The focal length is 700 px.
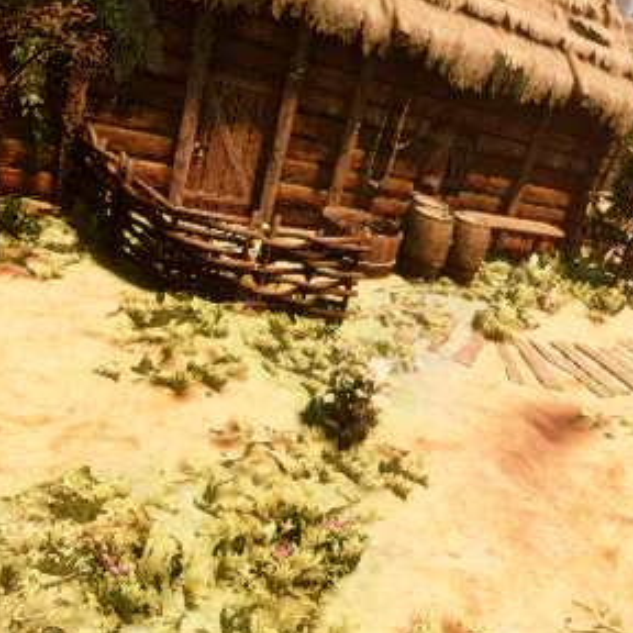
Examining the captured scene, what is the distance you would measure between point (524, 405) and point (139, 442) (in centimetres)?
441

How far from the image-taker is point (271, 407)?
6.30 meters

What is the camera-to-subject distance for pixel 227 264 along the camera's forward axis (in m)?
7.40

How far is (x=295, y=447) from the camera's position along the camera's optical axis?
19.4ft

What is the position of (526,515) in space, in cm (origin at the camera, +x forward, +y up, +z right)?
(583, -173, 183)

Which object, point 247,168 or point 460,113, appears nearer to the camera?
point 247,168

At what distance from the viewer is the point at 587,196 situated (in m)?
14.1

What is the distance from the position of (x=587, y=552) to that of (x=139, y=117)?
7850mm

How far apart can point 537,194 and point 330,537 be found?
35.1 ft

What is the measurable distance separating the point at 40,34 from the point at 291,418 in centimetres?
578

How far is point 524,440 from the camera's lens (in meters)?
7.06

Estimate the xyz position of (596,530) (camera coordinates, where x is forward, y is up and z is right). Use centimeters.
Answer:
(584, -189, 248)

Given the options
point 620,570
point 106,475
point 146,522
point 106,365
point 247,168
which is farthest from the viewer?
point 247,168

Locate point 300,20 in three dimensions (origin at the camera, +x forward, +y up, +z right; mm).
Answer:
(10199, 4134, -162)

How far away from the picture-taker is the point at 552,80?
1214 cm

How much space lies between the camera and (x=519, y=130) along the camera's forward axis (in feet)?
42.1

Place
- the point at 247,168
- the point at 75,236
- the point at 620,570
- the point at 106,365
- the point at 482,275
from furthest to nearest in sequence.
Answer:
the point at 482,275 → the point at 247,168 → the point at 75,236 → the point at 106,365 → the point at 620,570

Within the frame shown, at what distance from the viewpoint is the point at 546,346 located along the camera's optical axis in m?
9.87

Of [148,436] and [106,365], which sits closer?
[148,436]

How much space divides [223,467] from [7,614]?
73.4 inches

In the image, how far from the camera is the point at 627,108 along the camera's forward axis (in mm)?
13238

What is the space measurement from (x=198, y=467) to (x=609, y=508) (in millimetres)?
3726

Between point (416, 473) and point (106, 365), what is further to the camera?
point (106, 365)
